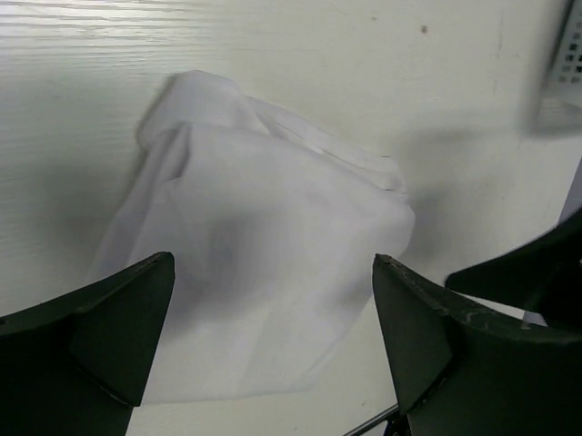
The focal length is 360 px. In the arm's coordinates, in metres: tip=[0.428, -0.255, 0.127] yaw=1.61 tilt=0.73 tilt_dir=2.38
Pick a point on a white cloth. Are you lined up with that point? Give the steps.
White cloth: pixel (274, 213)
Spot straight below the gripper: (198, 200)
Offset right in the image ≈ 0.050 m
Offset up in the image ≈ -0.017 m
Image right, in the arm's axes = (cos(yaw), sin(yaw)) = (cos(1.61), sin(1.61)) = (-0.039, 0.999)
Image up, in the arm's axes = (-sin(yaw), cos(yaw)) = (-0.999, -0.039)
Move = offset right * image right + offset up * image up = 0.050 * (-0.039, 0.999) + (-0.017) * (-0.999, -0.039) = (0.015, 0.051) m
Target = tip + move = (0.428, -0.255) + (0.015, 0.051) = (0.443, -0.204) m
Distance to move = sqrt(0.015^2 + 0.051^2) = 0.053 m
Lined up (within 0.02 m)? 0.053 >= 0.02, so no
